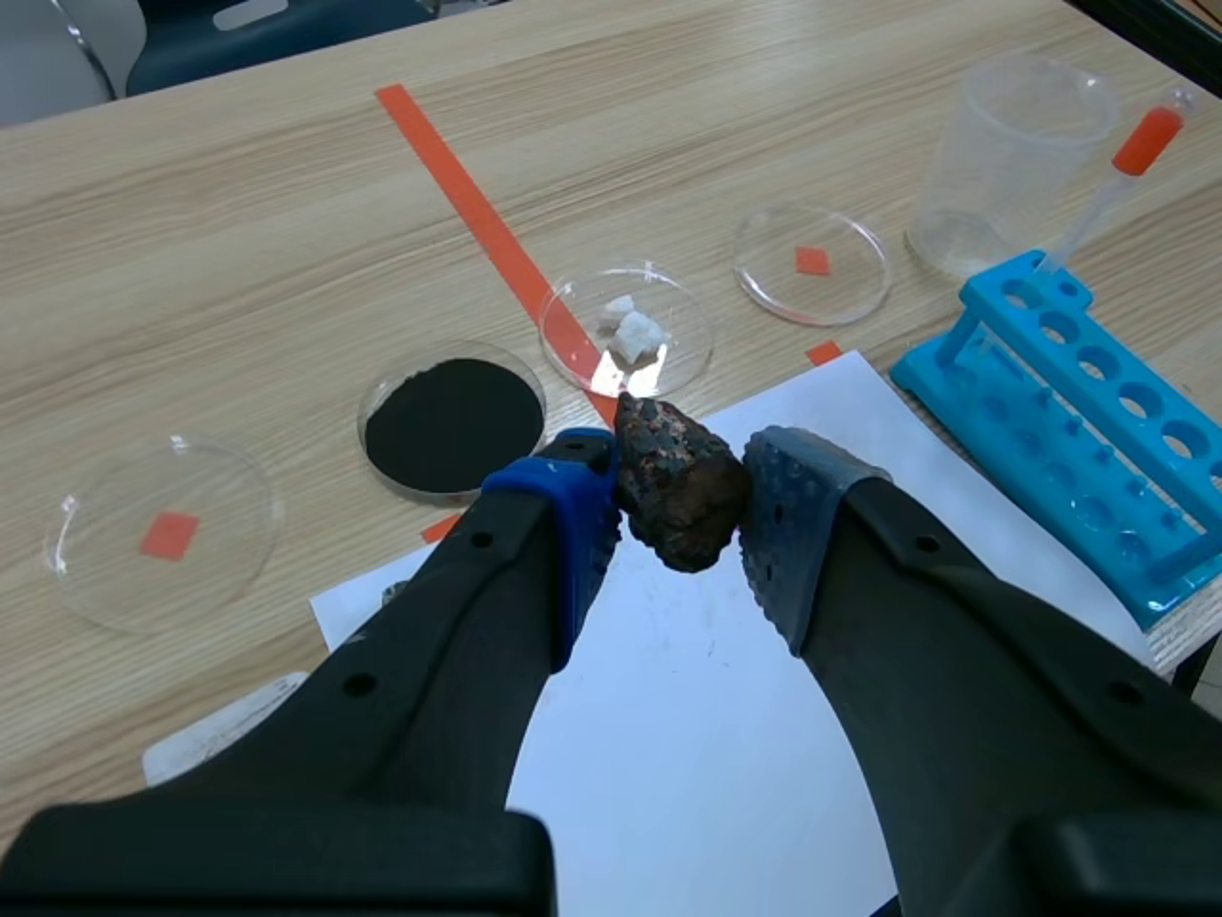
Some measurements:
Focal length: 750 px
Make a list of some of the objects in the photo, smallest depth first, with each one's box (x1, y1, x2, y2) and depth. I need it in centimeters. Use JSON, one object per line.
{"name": "plastic dropper", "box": [1035, 86, 1195, 277], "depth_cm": 26.1}
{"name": "white paper sheet", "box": [311, 353, 1151, 917], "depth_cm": 28.4}
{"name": "clear petri dish", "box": [46, 434, 281, 634], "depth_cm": 32.0}
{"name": "black powder", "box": [365, 359, 544, 495], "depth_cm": 35.5}
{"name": "blue test tube rack", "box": [892, 252, 1222, 630], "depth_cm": 36.2}
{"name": "white chunk", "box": [609, 311, 670, 365], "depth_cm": 37.8}
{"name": "white chunk", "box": [598, 296, 634, 332], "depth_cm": 38.8}
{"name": "clear petri dish", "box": [538, 260, 714, 397], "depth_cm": 39.0}
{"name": "orange tape strip", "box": [808, 340, 842, 367], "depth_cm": 39.8}
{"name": "clear plastic cup", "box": [907, 53, 1117, 277], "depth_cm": 40.6}
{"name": "orange tape strip", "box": [376, 84, 615, 426], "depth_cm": 42.3}
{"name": "clear petri dish", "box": [733, 204, 892, 327], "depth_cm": 43.1}
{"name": "orange tape strip", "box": [794, 246, 832, 277], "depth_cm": 43.3}

